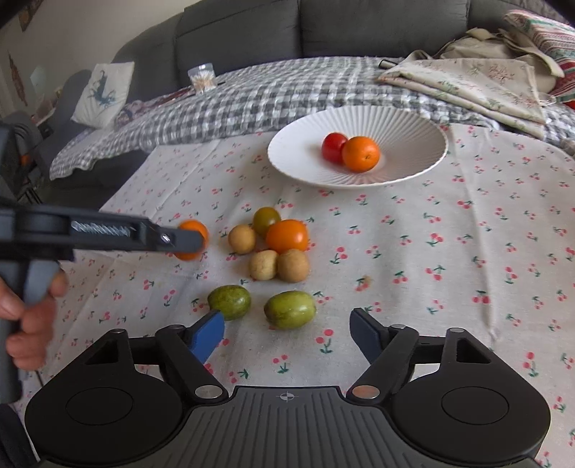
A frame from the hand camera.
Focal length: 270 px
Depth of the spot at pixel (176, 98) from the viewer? 82.4 cm
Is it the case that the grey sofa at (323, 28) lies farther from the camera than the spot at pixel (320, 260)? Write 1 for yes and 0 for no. 1
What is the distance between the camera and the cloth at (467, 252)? 19.4 cm
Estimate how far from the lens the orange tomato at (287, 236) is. 22.8 cm
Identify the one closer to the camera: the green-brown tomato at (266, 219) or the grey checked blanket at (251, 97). the green-brown tomato
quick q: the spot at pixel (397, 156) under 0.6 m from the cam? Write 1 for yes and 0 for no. 1
